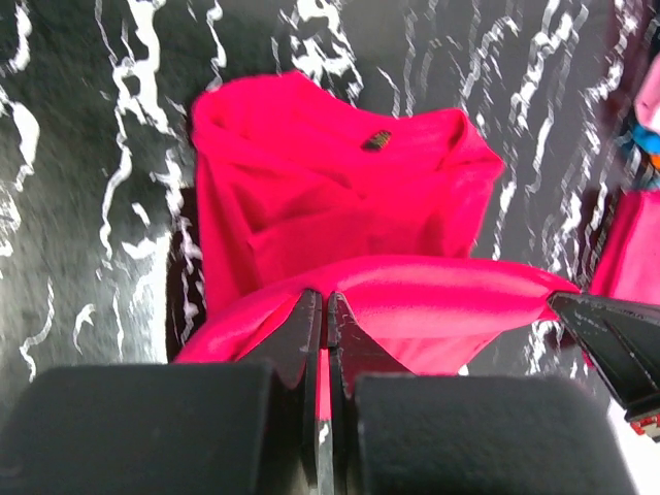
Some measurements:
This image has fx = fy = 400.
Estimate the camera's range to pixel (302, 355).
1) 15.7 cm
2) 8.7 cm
2
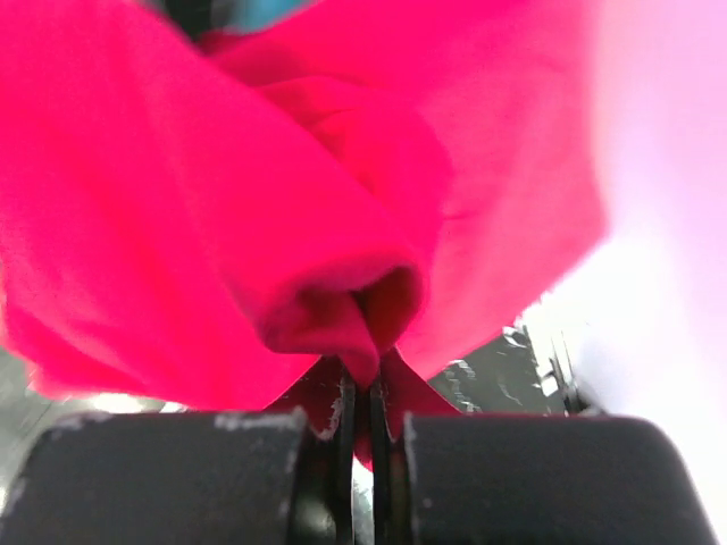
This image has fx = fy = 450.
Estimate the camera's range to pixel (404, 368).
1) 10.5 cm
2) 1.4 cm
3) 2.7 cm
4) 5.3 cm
1
